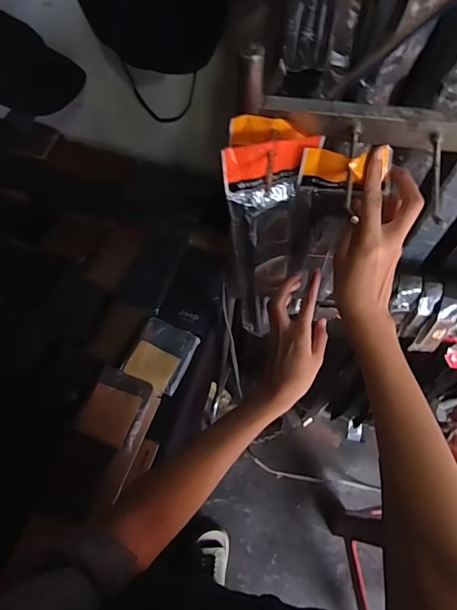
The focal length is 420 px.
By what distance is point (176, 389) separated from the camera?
0.763 meters

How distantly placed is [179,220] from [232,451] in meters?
0.566

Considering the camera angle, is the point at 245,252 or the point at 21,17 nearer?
the point at 245,252

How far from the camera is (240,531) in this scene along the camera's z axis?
1.226 metres

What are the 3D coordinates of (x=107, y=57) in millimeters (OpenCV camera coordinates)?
(-235, -479, 815)

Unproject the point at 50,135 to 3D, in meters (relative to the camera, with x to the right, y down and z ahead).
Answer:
(-0.418, -0.399, 0.988)

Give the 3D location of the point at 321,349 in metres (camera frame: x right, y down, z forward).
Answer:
(0.110, 0.053, 0.501)

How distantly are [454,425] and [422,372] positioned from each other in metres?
0.314

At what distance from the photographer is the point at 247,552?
1.204m

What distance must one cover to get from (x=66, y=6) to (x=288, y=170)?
2.121 ft

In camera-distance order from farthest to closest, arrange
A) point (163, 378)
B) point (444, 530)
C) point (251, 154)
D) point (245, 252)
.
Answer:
1. point (163, 378)
2. point (245, 252)
3. point (251, 154)
4. point (444, 530)

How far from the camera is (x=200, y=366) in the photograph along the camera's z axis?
81.9 cm

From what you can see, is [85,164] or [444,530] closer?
[444,530]

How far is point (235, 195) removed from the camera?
38.5 cm

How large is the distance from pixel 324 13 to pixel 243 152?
13.4 cm

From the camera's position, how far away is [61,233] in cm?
85.8

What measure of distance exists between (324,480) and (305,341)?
95.0 cm

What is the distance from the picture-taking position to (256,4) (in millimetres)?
632

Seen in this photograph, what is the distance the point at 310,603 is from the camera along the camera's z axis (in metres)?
1.153

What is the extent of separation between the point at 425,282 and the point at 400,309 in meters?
0.051

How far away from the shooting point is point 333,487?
1275 mm

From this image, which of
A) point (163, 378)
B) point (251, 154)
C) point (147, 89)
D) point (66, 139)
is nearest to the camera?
point (251, 154)

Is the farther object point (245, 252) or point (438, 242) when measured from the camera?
point (438, 242)
